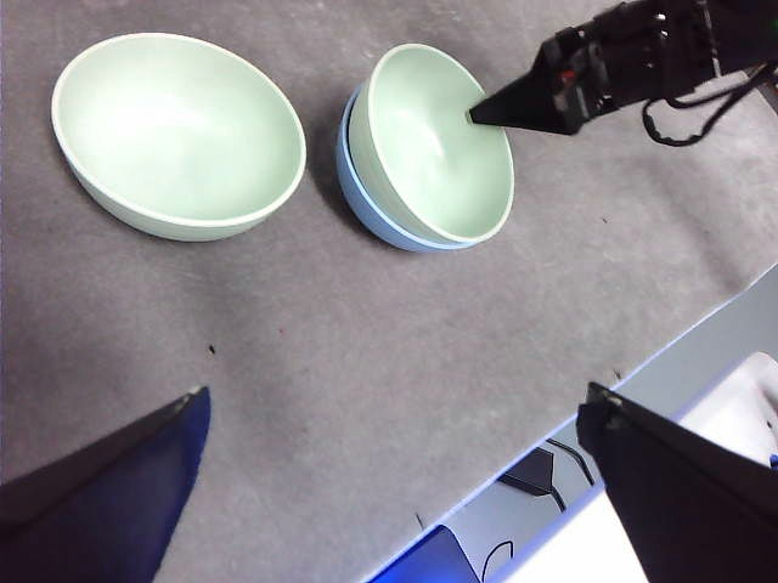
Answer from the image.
Teleop check — nudging the hand 46 cm forward, would it still be short of the blue bowl at 366,209? Answer yes or no.

no

I need the offset from my fingertips to the top green bowl at 435,170 along my own left/right, up/down and forward/back axes.

3.1 cm to the right, 0.6 cm up, 34.8 cm forward

My fingers vs the blue bowl at 366,209: how far apart, left to right?

2.2 cm to the left

